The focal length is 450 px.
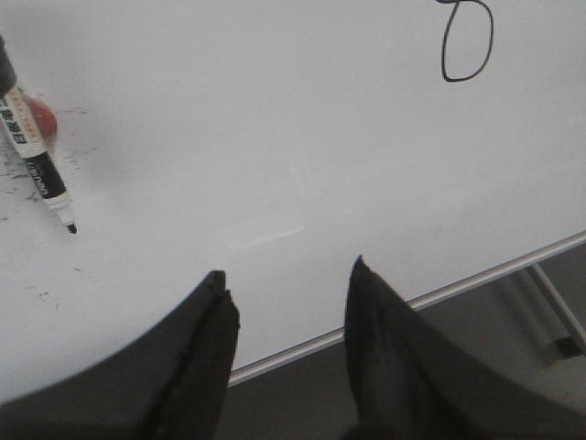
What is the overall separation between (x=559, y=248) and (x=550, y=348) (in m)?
0.83

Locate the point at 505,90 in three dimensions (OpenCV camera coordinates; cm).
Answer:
(18.5, -9.5, 39.5)

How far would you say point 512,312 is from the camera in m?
1.22

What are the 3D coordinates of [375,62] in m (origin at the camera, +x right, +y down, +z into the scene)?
(0.063, -0.104, 0.343)

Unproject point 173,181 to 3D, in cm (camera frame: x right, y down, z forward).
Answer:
(-8.7, -1.3, 32.6)

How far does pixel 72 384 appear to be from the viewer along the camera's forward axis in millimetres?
71

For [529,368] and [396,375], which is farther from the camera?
[529,368]

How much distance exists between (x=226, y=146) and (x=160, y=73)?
0.07 meters

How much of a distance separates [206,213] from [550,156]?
34.4 cm

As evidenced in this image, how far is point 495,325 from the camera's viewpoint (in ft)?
3.94

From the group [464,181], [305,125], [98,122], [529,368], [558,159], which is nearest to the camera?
[98,122]

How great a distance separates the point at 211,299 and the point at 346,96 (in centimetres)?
26.8

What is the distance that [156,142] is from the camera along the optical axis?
310 millimetres

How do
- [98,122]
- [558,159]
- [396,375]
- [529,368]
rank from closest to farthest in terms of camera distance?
[396,375] → [98,122] → [558,159] → [529,368]

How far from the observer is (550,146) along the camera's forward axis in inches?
17.50

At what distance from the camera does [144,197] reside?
1.063ft

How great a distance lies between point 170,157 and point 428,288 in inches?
11.98

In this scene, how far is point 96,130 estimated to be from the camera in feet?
0.96

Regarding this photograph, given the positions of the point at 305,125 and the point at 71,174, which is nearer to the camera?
the point at 71,174

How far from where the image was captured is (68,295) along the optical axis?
0.34 metres

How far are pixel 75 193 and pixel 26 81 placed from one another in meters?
0.08

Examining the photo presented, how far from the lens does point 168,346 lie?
84 mm
